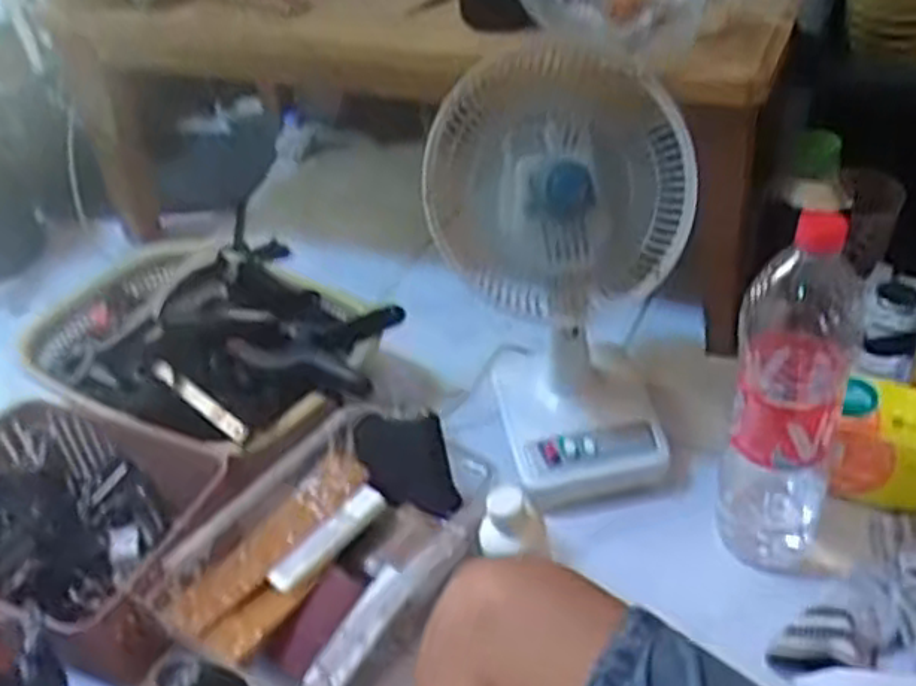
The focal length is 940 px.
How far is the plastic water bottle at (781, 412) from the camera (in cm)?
72.7
